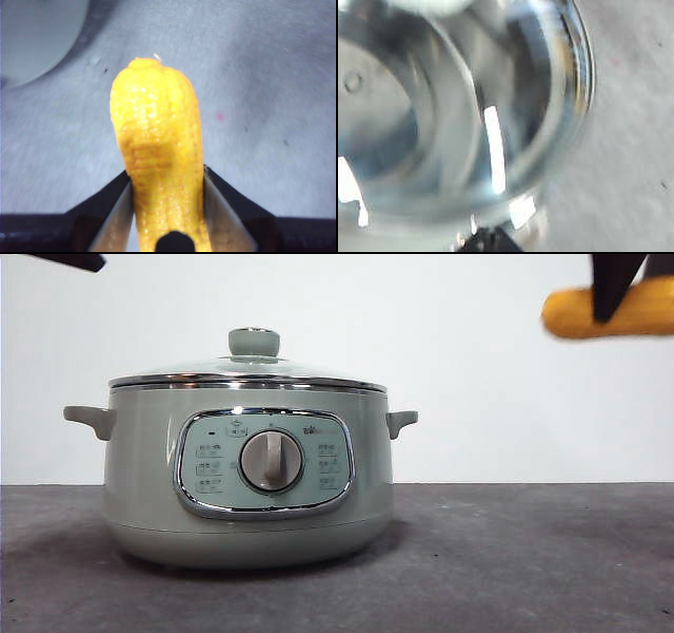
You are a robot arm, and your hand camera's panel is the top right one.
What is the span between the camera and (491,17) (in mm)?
345

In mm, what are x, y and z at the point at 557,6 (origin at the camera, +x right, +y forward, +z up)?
(30, 324, 70)

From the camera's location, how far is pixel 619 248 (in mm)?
446

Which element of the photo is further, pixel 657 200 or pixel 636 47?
pixel 636 47

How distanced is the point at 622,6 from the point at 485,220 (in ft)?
1.529

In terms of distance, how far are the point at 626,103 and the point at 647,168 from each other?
72mm

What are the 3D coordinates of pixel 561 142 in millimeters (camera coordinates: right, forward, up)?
(27, 272, -8)

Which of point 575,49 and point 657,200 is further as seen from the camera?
point 657,200

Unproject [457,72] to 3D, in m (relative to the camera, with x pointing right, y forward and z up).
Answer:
(-0.033, 0.370, 0.036)

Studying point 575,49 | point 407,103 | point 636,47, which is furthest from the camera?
point 636,47

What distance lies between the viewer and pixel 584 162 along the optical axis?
0.475 meters

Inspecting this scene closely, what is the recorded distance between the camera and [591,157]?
0.483 metres

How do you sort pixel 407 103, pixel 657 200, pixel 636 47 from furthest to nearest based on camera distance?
1. pixel 636 47
2. pixel 657 200
3. pixel 407 103

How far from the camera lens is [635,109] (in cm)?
55.0

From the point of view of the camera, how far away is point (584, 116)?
28.2 centimetres

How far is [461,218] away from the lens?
219 mm

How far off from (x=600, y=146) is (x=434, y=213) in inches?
11.97

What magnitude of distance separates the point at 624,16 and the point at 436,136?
0.342m

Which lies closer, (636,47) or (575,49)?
(575,49)

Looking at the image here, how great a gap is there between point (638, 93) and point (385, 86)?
29.0 centimetres

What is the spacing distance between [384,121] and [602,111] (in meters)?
0.235

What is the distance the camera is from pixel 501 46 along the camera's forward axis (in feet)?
1.131

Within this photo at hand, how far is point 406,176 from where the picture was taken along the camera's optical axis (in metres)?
0.347
